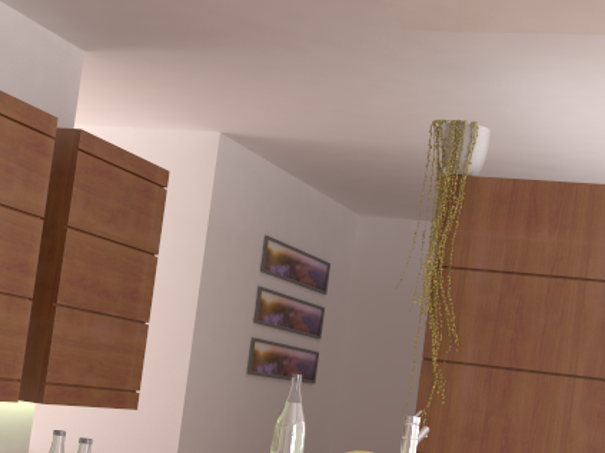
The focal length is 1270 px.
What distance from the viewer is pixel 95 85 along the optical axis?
6.92 m

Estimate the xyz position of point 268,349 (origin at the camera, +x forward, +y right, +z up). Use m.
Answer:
(8.81, -0.24, -0.86)

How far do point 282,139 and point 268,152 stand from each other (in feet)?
1.63

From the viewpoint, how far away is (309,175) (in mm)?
8915

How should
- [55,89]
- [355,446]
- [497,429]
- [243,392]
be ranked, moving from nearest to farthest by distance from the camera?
[497,429]
[55,89]
[243,392]
[355,446]

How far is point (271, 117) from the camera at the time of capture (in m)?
7.20

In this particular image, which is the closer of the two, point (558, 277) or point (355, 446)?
point (558, 277)

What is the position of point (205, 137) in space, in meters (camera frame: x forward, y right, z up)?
(7.82, -0.60, 0.54)

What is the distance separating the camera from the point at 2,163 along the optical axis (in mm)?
4955

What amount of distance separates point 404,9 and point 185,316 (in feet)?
11.8

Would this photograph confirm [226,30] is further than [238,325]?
No

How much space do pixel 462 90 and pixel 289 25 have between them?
1.10m

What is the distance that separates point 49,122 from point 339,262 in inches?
203

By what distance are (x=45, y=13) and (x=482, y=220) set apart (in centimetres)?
211

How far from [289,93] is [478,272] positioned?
168 centimetres

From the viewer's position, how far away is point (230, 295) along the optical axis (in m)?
8.14

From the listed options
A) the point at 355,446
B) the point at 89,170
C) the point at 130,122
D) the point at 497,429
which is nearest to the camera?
the point at 497,429

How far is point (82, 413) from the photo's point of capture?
7.80 meters

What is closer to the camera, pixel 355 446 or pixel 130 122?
pixel 130 122

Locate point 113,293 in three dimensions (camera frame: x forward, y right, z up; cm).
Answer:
(588, -88, -31)

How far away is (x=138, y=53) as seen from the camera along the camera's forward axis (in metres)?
6.12

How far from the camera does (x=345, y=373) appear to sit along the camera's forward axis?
410 inches

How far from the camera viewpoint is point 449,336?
5.37m
